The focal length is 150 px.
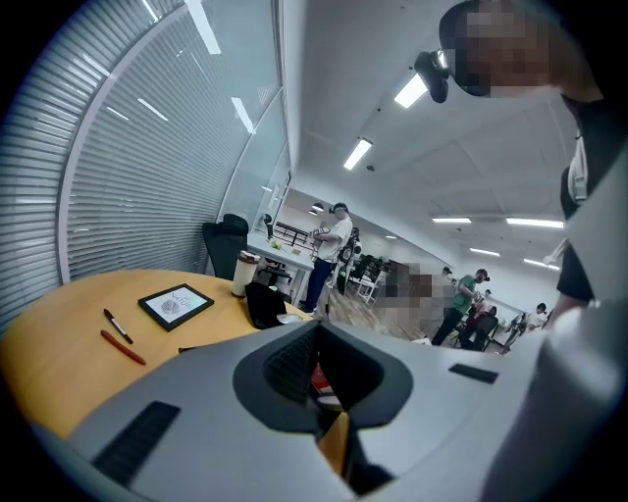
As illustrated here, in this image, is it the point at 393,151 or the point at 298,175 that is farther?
the point at 298,175

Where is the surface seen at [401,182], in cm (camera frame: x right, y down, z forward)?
(255.4, -198.2, 382.4)

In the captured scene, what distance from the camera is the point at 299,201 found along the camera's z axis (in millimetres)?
5008

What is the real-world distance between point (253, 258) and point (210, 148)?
781 millimetres

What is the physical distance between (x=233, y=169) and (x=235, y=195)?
0.279 metres

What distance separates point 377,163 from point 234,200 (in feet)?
12.316

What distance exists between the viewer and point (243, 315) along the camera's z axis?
1.541 feet

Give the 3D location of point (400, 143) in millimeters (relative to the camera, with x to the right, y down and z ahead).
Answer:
(1816, -2265, 2510)

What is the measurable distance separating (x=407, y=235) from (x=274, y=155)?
4.648m

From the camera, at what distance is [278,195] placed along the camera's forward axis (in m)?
3.236

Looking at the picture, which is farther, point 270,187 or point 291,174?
point 291,174

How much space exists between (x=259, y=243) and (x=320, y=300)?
156.6 cm

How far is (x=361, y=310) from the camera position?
2834 mm

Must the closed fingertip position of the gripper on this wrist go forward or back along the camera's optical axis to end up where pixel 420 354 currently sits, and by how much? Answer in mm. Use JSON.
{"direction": "back", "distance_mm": 61}

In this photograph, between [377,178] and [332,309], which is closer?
[332,309]

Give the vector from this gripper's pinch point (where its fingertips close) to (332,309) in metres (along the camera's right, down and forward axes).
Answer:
(0.280, 0.995, 2.362)

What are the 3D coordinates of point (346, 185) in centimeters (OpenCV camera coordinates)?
(92.9, -190.2, 416.6)

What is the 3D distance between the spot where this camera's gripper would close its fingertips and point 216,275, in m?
1.127

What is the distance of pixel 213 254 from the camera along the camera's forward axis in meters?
0.967

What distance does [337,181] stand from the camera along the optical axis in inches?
162.51

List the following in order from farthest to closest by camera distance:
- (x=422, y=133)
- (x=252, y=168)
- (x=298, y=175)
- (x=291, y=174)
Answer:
(x=298, y=175), (x=291, y=174), (x=422, y=133), (x=252, y=168)

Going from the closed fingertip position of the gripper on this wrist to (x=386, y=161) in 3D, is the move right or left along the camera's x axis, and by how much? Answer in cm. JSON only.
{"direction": "right", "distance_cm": 179.1}

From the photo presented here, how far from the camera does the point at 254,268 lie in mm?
563

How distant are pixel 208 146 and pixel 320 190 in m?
3.723

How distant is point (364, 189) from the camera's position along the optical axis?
13.834 feet

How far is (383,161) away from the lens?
10.844ft

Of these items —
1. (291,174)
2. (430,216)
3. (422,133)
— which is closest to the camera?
(422,133)
